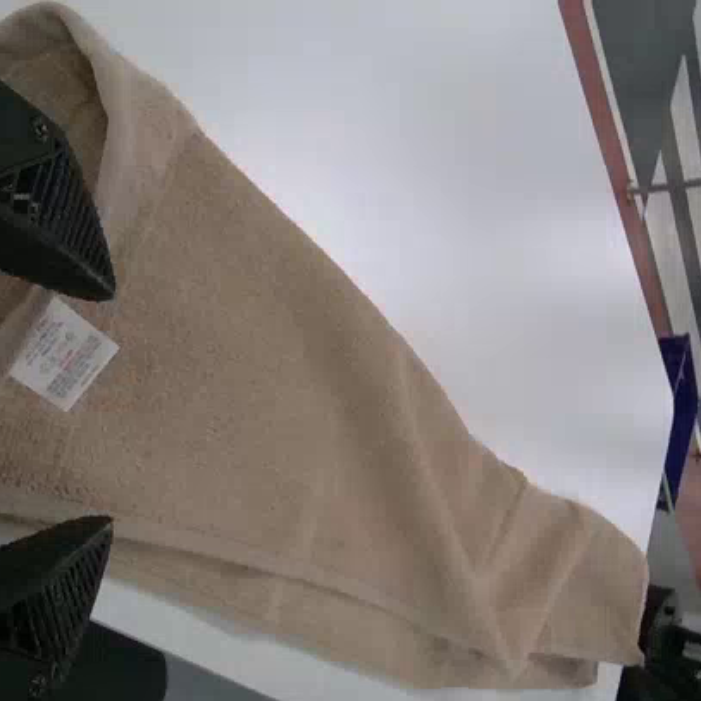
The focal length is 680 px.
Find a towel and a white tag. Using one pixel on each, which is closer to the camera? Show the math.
Towel: at (295, 483), depth ≈ 33.5 cm
White tag: at (66, 353), depth ≈ 23.3 cm
Compare the depths: 23.3 < 33.5
Closer: white tag
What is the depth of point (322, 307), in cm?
33.9
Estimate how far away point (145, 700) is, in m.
0.843
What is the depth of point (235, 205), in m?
0.290
